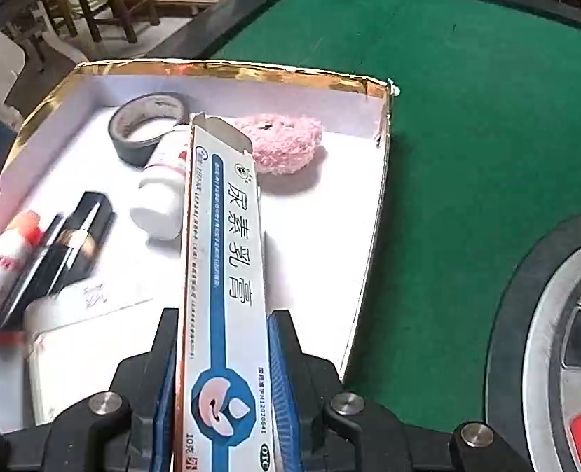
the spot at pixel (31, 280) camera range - 0.198 metres
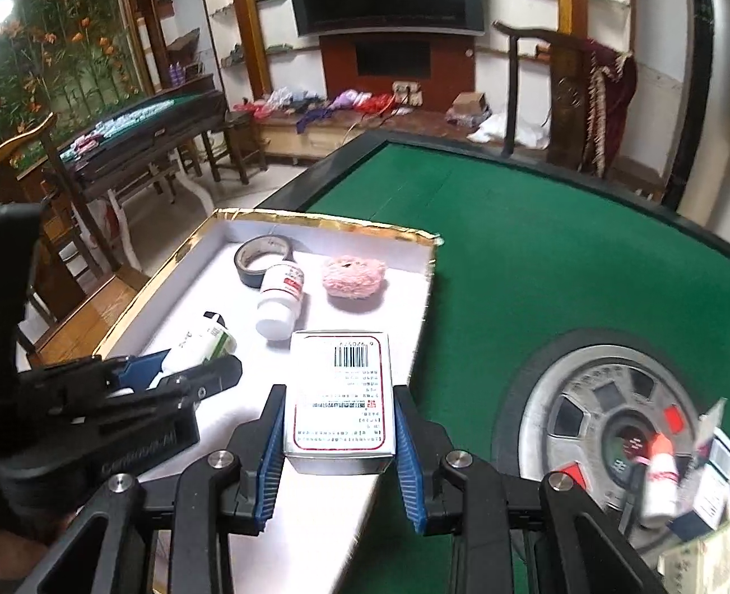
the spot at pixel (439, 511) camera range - 0.065 metres
